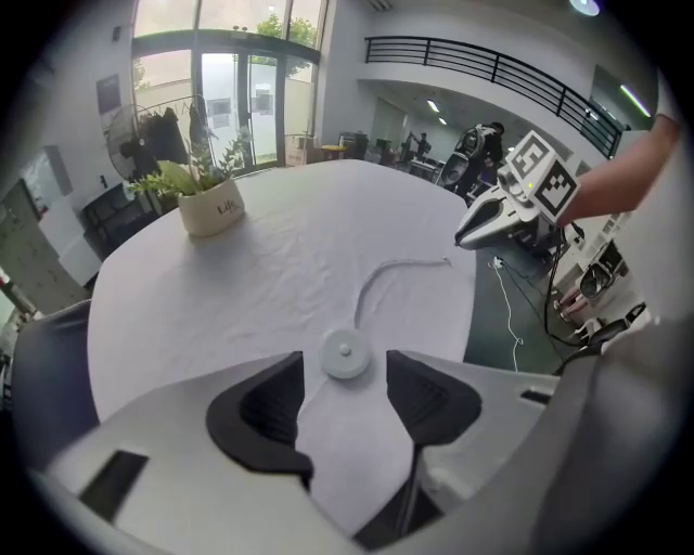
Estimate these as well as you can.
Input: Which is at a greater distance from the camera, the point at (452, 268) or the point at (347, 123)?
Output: point at (347, 123)
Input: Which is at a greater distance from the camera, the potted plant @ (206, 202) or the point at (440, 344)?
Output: potted plant @ (206, 202)
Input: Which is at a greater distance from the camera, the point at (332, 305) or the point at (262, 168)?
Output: point at (262, 168)
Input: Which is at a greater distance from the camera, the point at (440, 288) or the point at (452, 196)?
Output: point at (452, 196)
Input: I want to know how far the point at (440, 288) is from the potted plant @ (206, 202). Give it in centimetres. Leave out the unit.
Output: 42.1
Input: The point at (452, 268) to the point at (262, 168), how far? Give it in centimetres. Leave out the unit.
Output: 430.2
